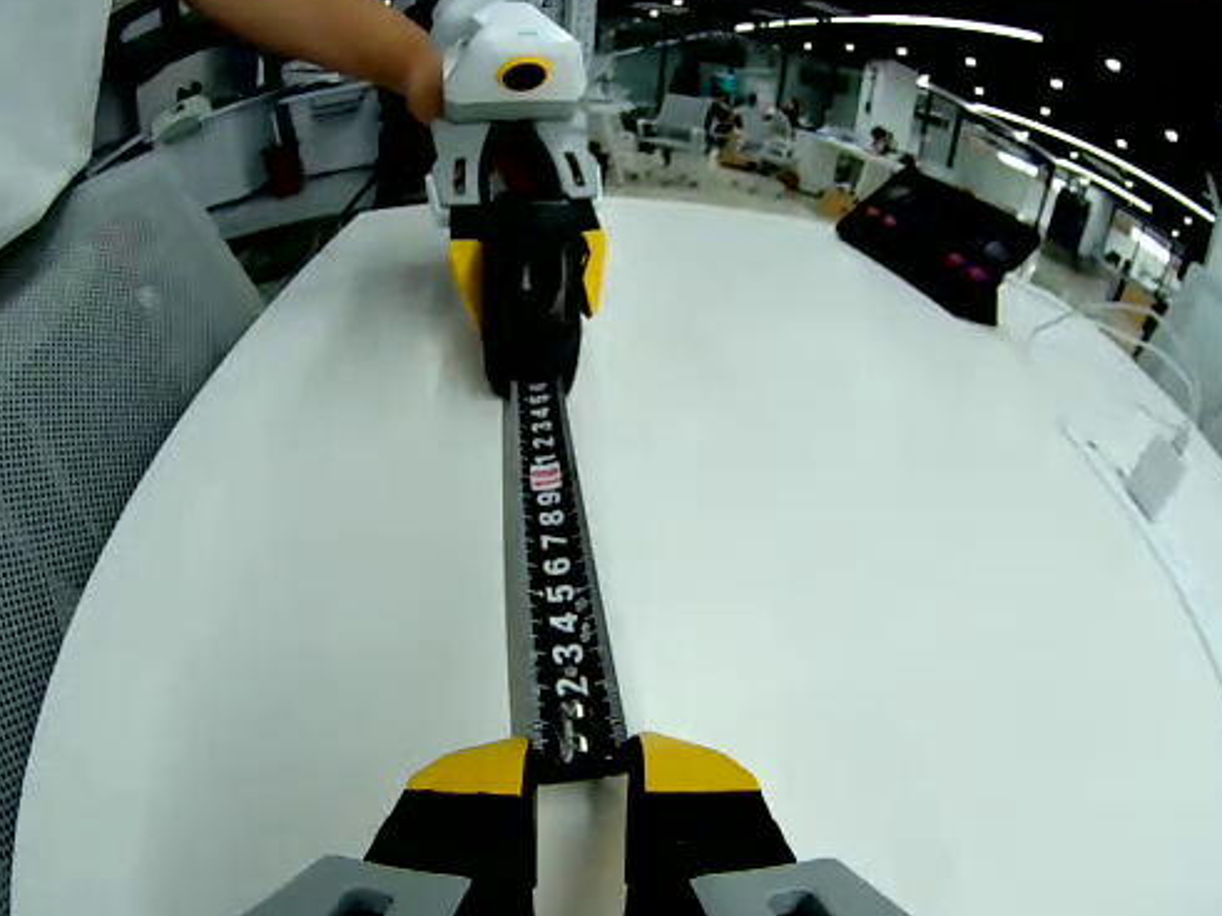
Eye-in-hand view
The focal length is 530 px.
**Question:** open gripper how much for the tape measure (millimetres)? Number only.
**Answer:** 27

